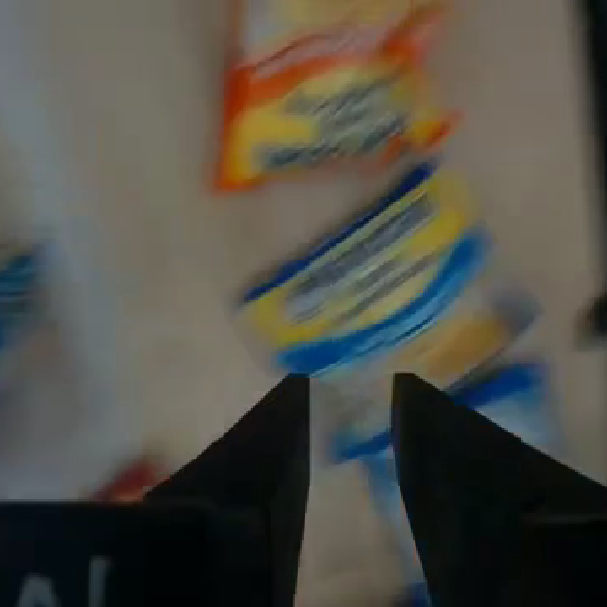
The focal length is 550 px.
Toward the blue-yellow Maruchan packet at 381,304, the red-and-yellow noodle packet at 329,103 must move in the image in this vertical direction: down.
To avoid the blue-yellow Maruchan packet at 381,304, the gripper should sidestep left.
